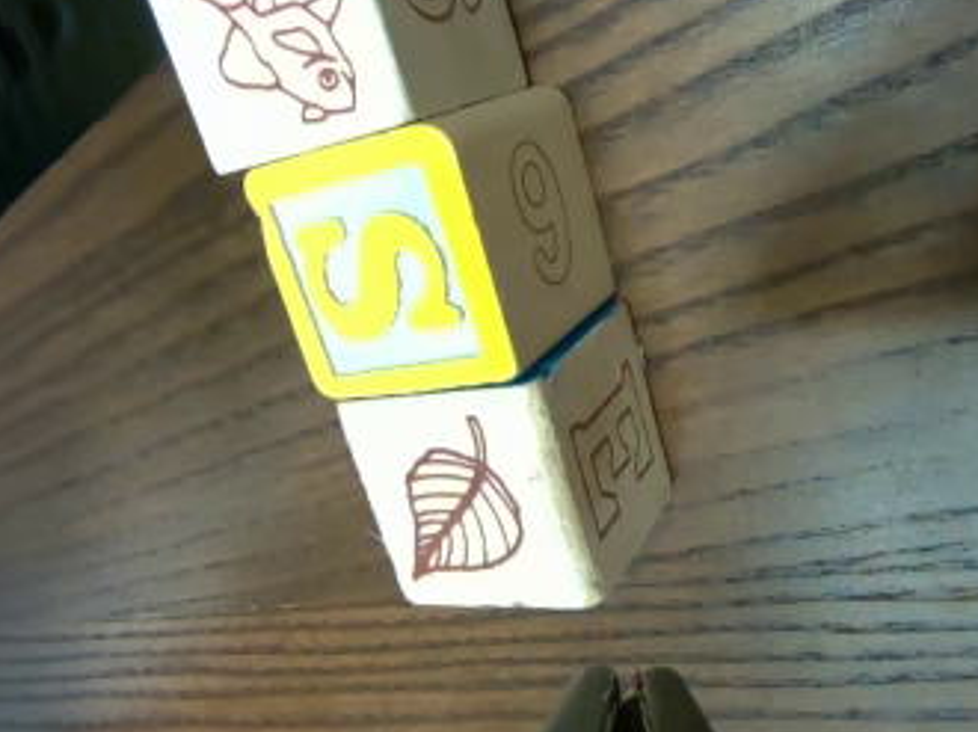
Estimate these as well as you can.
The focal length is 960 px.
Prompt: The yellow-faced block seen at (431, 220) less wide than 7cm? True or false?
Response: True.

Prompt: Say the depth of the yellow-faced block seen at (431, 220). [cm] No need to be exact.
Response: 11

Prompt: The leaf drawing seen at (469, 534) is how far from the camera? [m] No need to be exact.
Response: 0.12

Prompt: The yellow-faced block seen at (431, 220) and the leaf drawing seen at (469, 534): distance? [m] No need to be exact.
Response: 0.04

